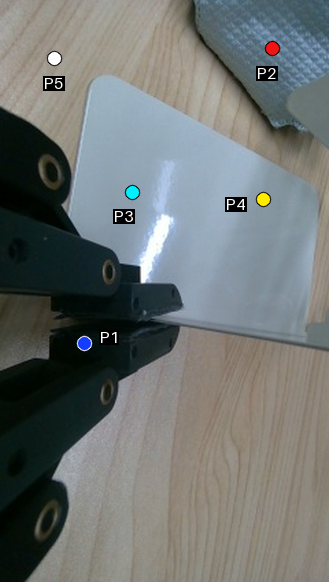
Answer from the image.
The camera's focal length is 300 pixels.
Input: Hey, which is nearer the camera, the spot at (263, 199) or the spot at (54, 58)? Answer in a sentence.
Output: The spot at (54, 58) is closest.
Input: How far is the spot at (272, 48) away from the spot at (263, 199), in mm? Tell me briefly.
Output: About 62 millimetres, straight-line.
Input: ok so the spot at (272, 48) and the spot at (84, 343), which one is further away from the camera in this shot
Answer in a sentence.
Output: I'd go with the spot at (272, 48).
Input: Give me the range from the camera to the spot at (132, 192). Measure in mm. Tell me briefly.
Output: Maybe 114 millimetres.
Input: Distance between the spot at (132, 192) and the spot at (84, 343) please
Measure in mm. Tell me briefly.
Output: Best guess: 65 millimetres.
